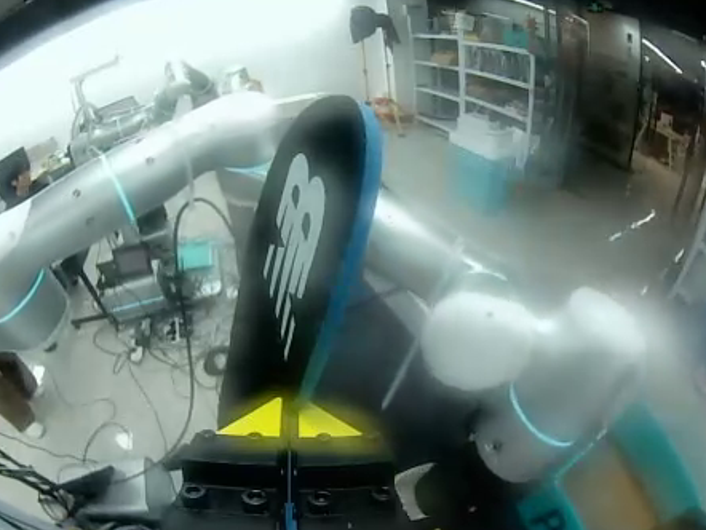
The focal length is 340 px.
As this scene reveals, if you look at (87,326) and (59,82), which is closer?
(87,326)

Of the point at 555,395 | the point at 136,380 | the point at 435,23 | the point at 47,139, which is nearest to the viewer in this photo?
the point at 555,395

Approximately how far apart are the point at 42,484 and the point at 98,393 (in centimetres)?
88.1

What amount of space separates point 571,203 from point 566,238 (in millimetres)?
757

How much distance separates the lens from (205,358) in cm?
166.2

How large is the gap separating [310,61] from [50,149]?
388.4 centimetres

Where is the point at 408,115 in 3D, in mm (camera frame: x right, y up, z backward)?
(952, 2375, -5004)

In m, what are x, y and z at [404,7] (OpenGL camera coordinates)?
(0.982, 3.876, -3.981)

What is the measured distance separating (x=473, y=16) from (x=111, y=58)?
3.788 meters

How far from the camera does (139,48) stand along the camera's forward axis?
290.7 cm

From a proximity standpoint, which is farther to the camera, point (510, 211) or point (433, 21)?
point (433, 21)

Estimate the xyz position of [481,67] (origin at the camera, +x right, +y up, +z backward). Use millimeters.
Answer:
(1600, 2274, -3261)

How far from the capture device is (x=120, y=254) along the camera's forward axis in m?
1.714

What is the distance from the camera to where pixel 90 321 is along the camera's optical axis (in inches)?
73.15

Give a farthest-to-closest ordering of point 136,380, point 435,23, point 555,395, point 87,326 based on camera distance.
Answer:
point 435,23 → point 87,326 → point 136,380 → point 555,395

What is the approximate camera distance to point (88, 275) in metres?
2.056

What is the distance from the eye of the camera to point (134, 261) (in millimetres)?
1736

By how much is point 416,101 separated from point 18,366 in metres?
5.790

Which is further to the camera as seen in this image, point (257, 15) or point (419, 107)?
point (419, 107)

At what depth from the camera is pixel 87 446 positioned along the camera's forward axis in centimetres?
114.8

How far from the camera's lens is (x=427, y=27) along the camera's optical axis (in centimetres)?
424.9

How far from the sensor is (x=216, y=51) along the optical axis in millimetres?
3391

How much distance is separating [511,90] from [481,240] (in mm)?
1984
